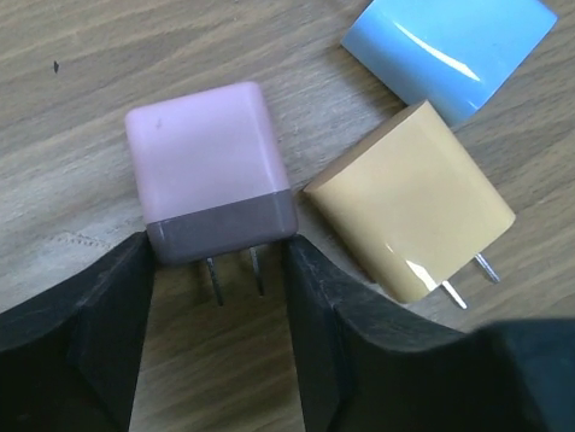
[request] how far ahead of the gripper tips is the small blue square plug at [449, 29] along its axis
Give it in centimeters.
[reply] 3.1 cm in the pointing direction.
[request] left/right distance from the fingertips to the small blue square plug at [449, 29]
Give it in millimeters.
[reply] Probably 63 mm right.
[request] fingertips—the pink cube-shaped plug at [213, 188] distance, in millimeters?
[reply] About 29 mm straight-line.
